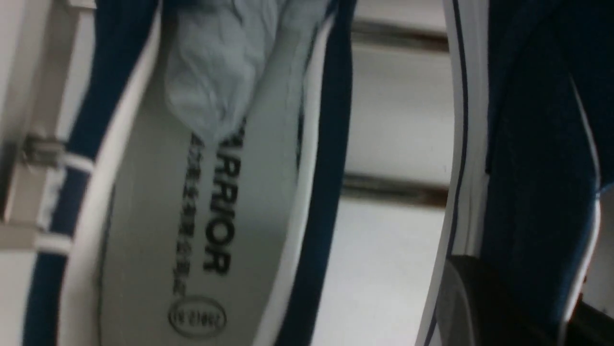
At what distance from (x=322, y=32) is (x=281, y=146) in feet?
0.107

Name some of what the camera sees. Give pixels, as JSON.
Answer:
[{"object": "held navy shoe", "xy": [537, 144]}]

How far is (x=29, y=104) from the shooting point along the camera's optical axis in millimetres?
159

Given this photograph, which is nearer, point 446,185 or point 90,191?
point 90,191

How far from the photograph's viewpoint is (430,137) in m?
0.252

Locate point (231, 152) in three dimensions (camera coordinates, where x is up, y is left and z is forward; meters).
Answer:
(0.007, 0.021, 0.118)

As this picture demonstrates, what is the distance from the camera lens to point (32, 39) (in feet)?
0.526

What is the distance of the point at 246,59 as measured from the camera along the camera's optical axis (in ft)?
0.378

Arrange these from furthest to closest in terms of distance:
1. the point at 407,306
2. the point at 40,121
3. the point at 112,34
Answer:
the point at 407,306 > the point at 40,121 > the point at 112,34

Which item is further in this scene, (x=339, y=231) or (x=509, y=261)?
(x=339, y=231)

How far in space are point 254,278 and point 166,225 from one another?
1.08 inches

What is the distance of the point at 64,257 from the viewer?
9.3 centimetres

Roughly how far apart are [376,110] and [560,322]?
182 mm

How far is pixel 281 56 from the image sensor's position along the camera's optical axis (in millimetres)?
120

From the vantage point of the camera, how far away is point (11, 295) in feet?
0.769

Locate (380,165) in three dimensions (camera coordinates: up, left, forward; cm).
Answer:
(0.8, -4.1, 24.9)

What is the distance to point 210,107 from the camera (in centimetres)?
11.4

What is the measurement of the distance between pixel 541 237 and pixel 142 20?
0.354 ft
